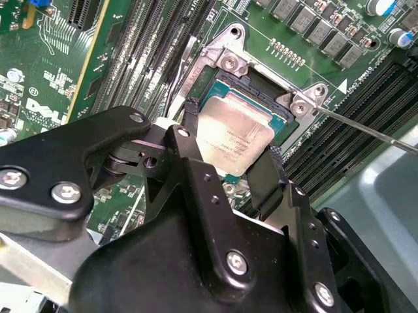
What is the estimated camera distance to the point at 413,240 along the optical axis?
0.129 m

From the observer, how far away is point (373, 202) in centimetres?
15.6

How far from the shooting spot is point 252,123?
14.0 centimetres

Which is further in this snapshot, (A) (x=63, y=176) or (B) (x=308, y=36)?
(B) (x=308, y=36)

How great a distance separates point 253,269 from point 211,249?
1.1 cm

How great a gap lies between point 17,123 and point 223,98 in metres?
0.132

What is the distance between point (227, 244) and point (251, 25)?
10.6cm

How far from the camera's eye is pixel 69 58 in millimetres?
139

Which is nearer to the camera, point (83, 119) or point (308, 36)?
point (83, 119)

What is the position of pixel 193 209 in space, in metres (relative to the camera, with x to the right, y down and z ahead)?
(-0.004, 0.015, 0.074)

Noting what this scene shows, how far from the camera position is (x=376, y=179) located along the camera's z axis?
16.3 cm

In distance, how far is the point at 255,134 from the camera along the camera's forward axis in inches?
5.63

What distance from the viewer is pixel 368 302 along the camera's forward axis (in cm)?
8.2

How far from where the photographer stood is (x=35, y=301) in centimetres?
21.1

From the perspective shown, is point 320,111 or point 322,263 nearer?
point 322,263

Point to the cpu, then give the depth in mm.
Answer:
(236,130), 142 mm

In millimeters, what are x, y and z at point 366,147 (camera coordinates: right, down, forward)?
(97, -5, 158)

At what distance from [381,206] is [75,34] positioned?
195 millimetres
